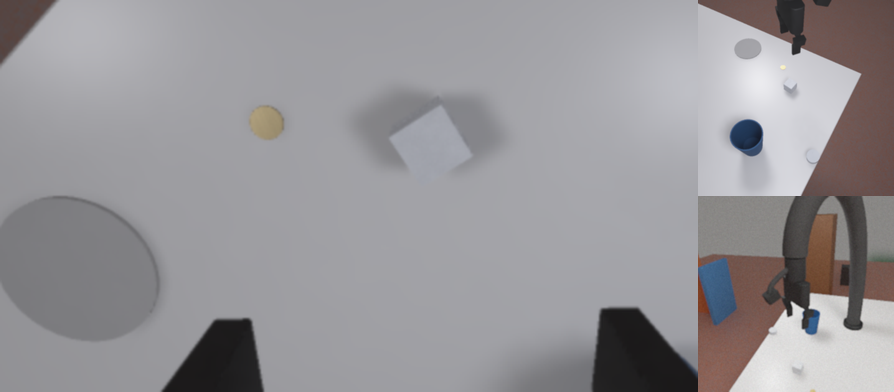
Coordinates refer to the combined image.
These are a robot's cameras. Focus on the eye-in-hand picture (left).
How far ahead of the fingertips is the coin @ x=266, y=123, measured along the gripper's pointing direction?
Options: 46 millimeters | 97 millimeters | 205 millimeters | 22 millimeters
205 millimeters
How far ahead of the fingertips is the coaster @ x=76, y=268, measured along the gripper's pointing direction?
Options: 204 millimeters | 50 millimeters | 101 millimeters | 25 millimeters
204 millimeters
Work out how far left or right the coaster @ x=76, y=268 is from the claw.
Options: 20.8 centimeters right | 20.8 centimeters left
20.8 centimeters left
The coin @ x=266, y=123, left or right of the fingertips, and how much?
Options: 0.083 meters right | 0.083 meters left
0.083 meters left
